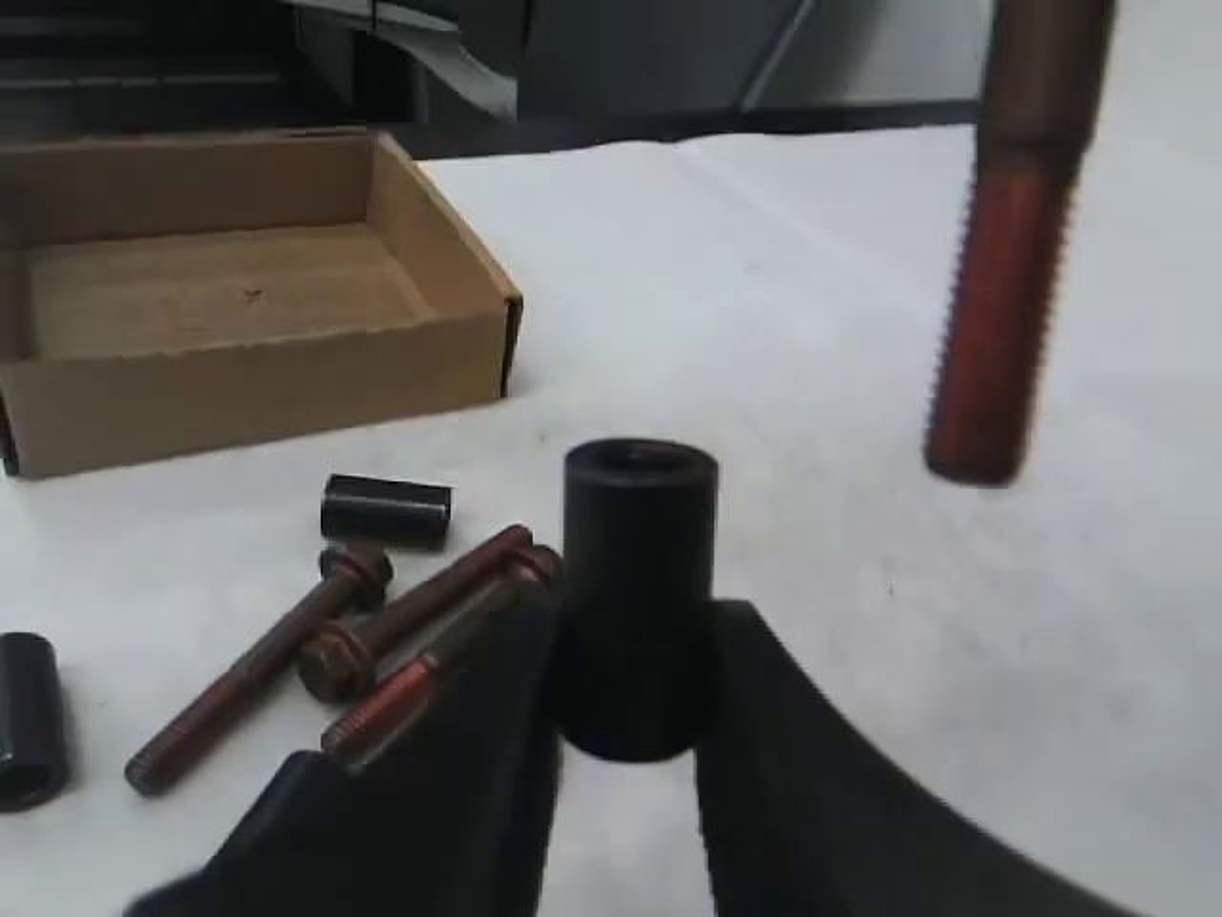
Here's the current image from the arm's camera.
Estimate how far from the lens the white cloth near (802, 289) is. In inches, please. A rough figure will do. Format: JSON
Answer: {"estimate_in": 18}
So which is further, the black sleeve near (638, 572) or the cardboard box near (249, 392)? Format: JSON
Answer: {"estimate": "cardboard box"}
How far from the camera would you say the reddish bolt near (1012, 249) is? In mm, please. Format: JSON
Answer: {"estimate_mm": 87}
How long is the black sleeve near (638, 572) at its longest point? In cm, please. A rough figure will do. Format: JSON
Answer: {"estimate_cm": 4}
